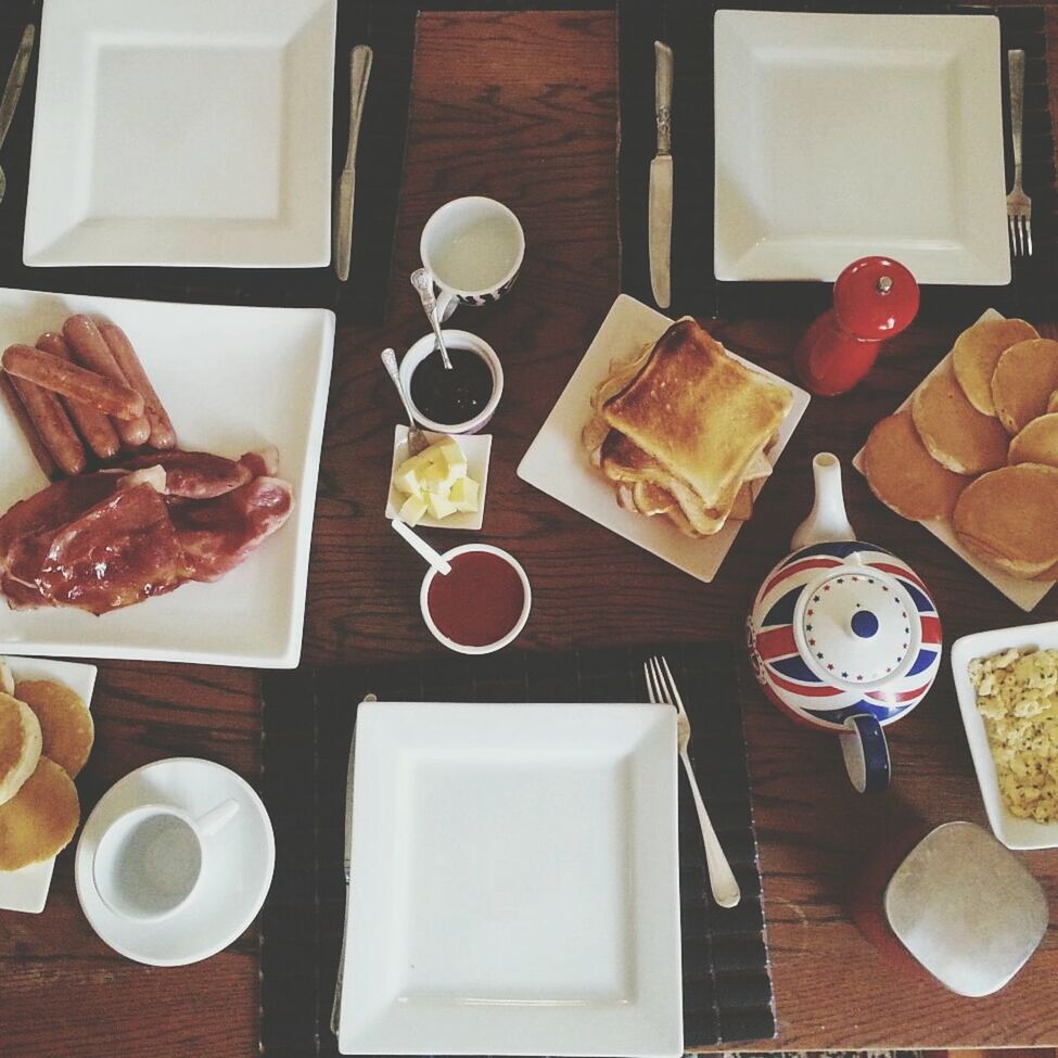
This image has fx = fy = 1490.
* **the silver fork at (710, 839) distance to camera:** 42.9 inches
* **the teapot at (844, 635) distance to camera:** 39.5 inches
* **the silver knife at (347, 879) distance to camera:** 43.2 inches
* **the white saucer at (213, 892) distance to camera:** 42.9 inches
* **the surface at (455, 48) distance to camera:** 48.5 inches
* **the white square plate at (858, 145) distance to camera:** 47.0 inches
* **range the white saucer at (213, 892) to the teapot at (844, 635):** 19.4 inches
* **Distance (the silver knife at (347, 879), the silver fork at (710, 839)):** 10.6 inches
